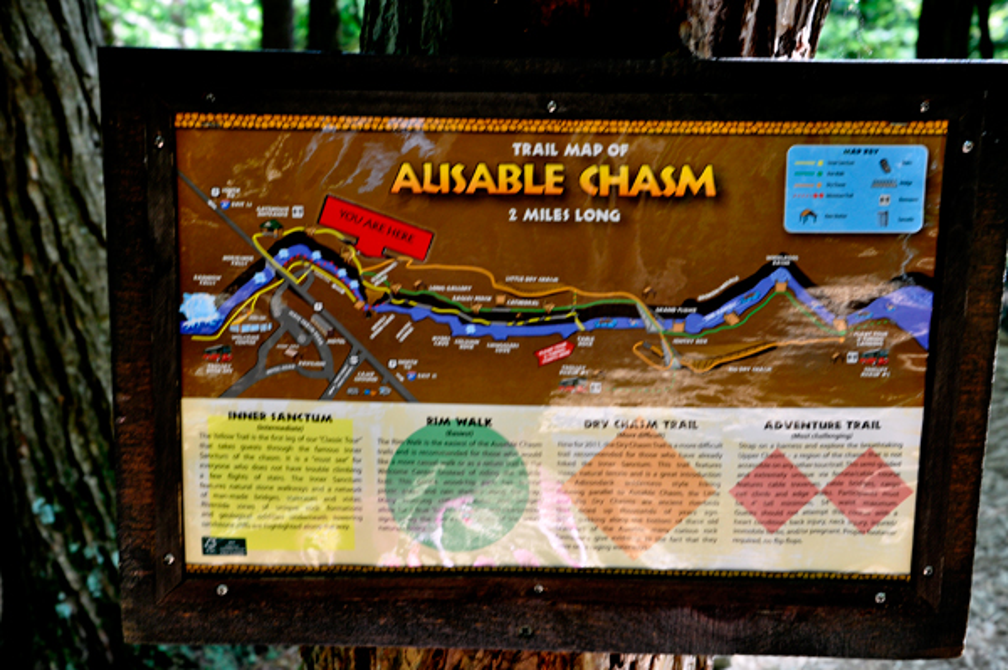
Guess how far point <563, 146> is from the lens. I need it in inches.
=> 40.3 in.
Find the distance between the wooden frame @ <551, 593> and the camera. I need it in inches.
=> 43.1 in.
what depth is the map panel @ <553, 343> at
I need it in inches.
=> 41.3 in.
